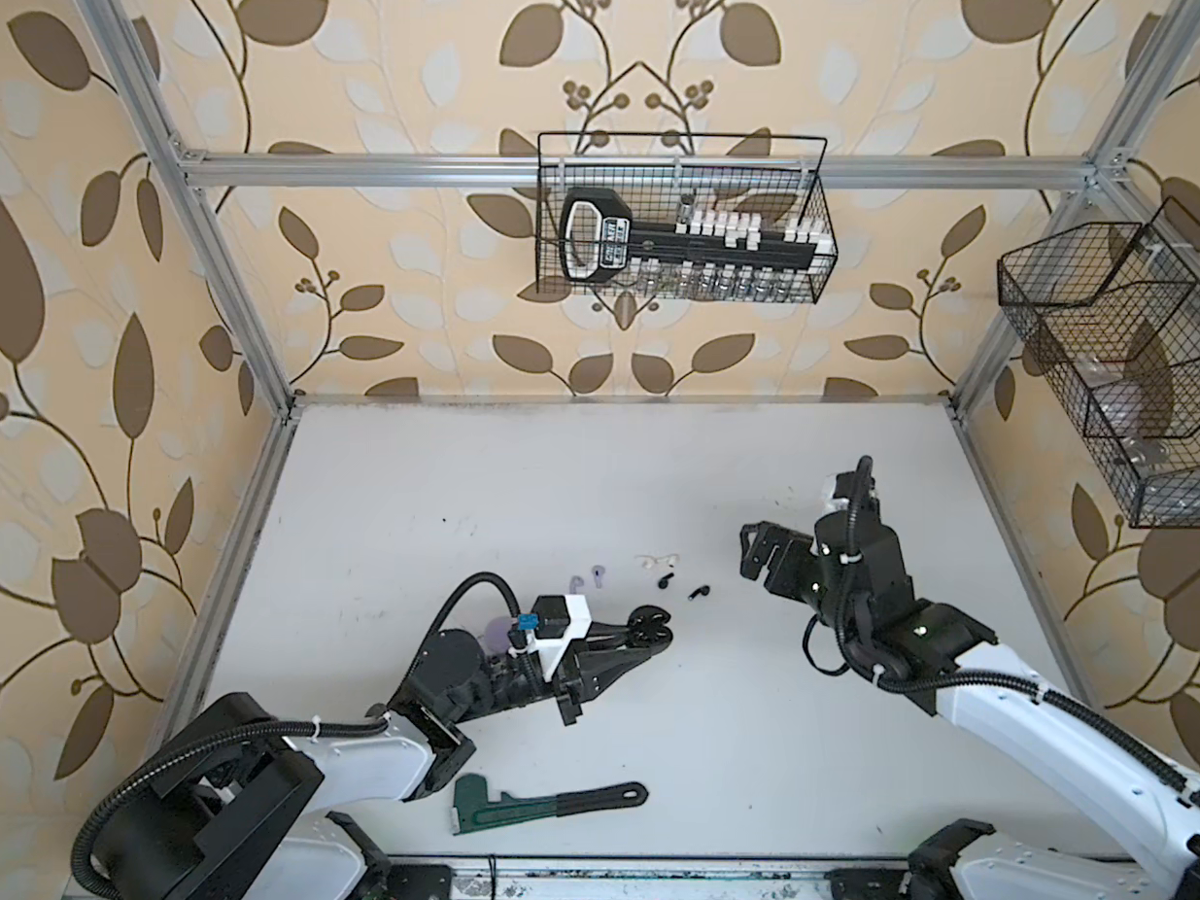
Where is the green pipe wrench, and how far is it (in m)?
(474, 809), 0.801 m
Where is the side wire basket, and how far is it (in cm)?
(1157, 352), 81.2 cm
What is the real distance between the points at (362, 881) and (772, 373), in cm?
94.7
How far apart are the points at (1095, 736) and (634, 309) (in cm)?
81.6
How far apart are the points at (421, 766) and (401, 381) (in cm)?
76.5
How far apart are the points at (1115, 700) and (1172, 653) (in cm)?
11.0
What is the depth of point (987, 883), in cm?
60.2
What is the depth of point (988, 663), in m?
0.551
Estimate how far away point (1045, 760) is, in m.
0.493
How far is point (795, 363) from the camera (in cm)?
120.1
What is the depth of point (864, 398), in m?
1.259
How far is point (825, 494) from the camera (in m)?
1.103
